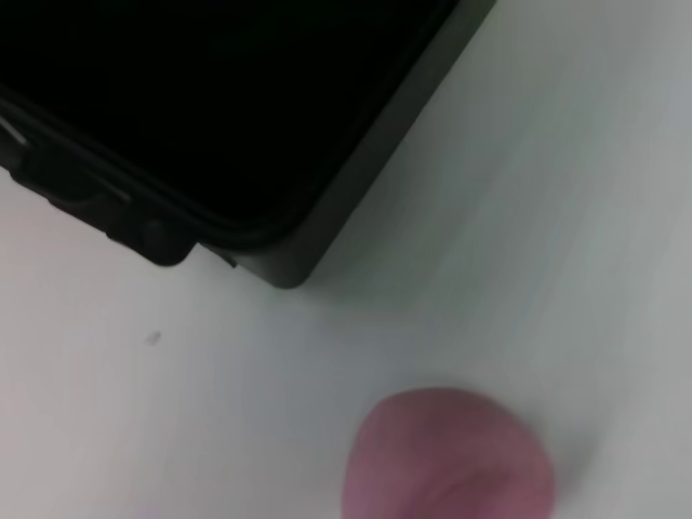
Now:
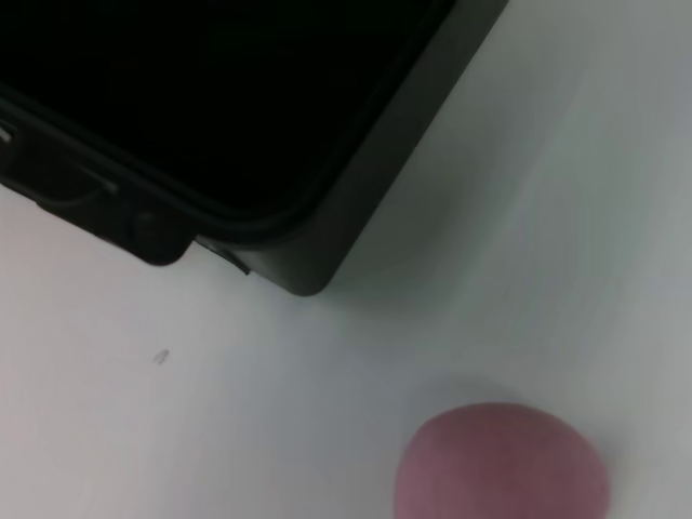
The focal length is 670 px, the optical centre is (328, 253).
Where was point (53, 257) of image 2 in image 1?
[53, 244]
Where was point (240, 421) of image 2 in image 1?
[224, 398]
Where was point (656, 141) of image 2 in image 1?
[606, 159]
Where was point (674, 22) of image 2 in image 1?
[629, 50]
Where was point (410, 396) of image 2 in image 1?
[377, 380]
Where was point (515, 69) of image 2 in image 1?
[484, 88]
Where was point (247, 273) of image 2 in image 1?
[233, 266]
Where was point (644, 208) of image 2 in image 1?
[592, 219]
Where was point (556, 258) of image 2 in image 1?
[512, 262]
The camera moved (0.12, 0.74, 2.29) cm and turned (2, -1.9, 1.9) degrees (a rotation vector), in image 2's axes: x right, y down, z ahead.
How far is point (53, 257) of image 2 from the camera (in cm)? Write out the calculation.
In image 1: (53, 244)
Lens distortion: small
With the camera's turn undone = (53, 244) rotated by (-2, 1.9, -1.9) degrees = (79, 276)
Shift in x = 79 - 53 = 26 px
Pixels from centre = 79 - 328 = -249 px
Depth = (focal length * move right - pixels from centre * move ahead) / shift = (670 * 0.12 - (-249) * 2.29) / 26 = (80.4 - (-570.21)) / 26 = 650.61 / 26 = 25.0 cm
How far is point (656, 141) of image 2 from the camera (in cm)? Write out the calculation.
In image 1: (606, 159)
Lens distortion: small
With the camera's turn undone = (606, 159) rotated by (-2, 1.9, -1.9) degrees = (628, 172)
Shift in y = 172 - 141 = 31 px
Pixels from centre = 172 - 253 = -81 px
Depth = (focal length * move down - pixels from centre * move ahead) / shift = (670 * 0.74 - (-81) * 2.29) / 31 = (495.8 - (-185.49)) / 31 = 681.29 / 31 = 22.0 cm
